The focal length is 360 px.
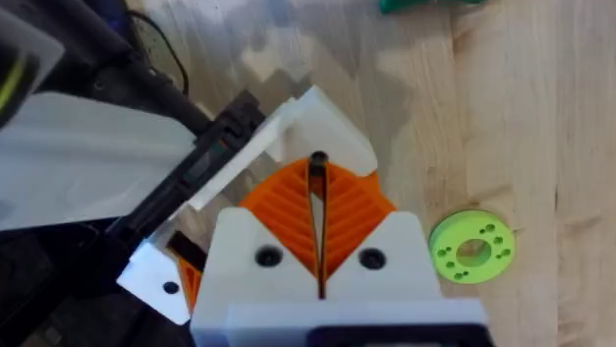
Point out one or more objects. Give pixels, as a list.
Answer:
- green vegetable [398,1]
- small dark screw [318,164]

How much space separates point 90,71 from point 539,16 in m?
0.373

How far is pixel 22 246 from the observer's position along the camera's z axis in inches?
53.70

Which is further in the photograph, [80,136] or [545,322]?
[545,322]

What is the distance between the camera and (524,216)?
41.1 cm

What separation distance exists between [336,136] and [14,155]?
0.133 m

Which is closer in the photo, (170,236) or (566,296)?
(170,236)

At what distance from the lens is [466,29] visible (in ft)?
1.113

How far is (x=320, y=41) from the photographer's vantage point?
0.348 metres

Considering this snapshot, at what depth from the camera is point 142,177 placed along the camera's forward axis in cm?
17.1

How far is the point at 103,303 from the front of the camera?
5.130 feet

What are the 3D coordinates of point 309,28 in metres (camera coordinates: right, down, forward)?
(0.002, -0.140, 0.344)

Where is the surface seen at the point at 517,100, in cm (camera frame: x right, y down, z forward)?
(21.3, -7.4, 36.2)

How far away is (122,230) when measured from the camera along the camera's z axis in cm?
19.8

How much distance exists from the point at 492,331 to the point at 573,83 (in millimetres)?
323

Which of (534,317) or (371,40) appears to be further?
(534,317)

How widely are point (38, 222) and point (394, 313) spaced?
139 millimetres

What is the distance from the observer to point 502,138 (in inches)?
14.85
